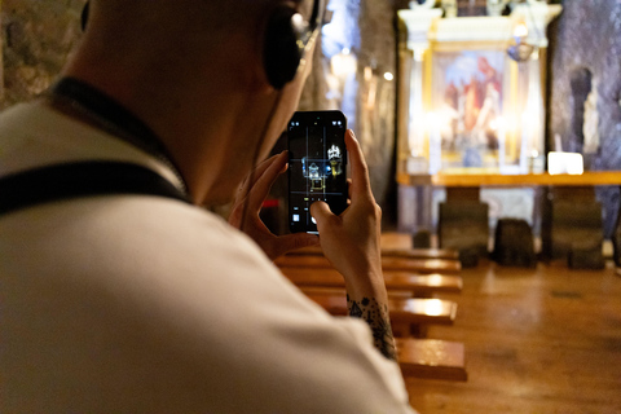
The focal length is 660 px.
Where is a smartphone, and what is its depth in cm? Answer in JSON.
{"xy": [316, 166], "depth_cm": 83.7}
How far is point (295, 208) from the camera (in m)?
0.85
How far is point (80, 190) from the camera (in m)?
0.45
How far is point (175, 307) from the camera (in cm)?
43.0
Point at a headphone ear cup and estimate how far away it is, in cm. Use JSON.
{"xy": [281, 48], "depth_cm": 54.2}
